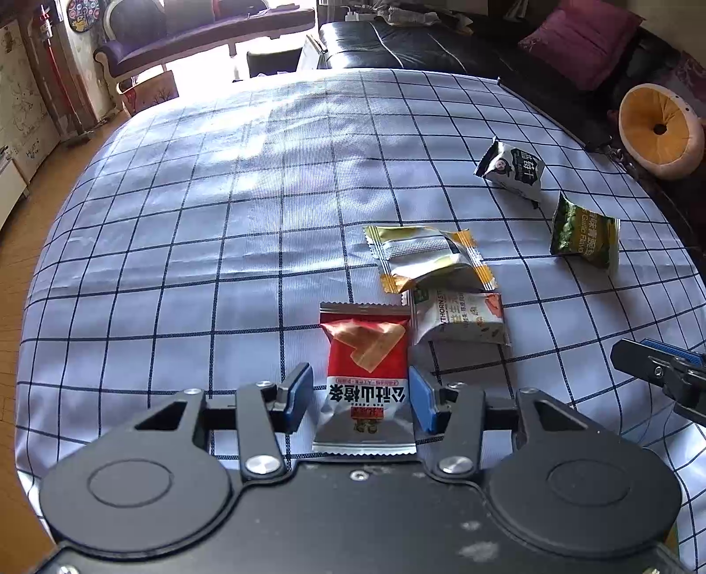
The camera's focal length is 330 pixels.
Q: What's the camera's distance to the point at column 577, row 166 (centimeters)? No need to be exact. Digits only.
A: 28
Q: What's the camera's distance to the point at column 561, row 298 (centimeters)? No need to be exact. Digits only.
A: 20
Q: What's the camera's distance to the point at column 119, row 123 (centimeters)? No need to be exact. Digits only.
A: 160
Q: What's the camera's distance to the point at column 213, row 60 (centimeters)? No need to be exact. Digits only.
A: 206
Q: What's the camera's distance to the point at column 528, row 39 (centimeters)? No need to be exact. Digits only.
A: 126
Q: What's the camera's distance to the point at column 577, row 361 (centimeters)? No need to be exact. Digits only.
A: 18
